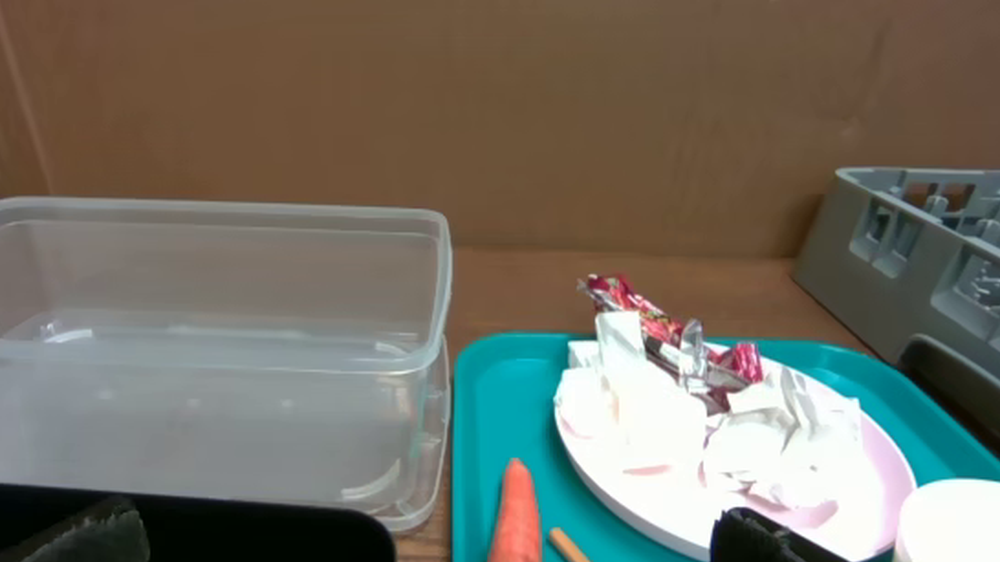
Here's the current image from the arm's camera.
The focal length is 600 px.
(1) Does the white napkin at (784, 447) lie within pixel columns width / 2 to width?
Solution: Yes
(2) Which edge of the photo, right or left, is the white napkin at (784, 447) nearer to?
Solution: Right
